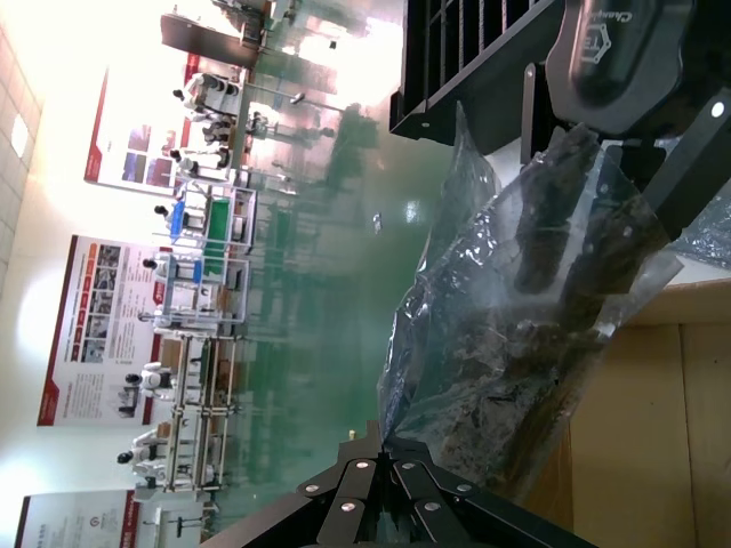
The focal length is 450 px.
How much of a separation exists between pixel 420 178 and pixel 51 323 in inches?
236.16

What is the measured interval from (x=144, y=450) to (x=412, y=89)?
22.263 feet

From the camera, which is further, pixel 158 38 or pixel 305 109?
pixel 158 38

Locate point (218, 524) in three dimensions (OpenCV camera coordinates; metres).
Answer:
(-2.039, 3.583, 6.297)

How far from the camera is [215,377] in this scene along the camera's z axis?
5.924 meters

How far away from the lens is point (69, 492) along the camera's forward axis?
6007 millimetres

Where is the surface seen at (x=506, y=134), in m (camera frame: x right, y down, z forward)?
(0.195, -0.187, 0.605)

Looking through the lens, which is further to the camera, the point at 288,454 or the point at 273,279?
the point at 273,279

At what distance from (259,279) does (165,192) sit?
2243 mm

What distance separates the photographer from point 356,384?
9.653 ft

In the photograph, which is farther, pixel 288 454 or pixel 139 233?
pixel 139 233

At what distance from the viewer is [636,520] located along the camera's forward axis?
410 mm

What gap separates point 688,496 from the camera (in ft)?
1.232

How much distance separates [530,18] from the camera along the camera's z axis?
40.2cm

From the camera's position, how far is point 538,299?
14.2cm

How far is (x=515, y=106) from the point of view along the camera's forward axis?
53.9cm

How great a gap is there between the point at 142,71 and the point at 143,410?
16.649ft

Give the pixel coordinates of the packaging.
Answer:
[524, 331]
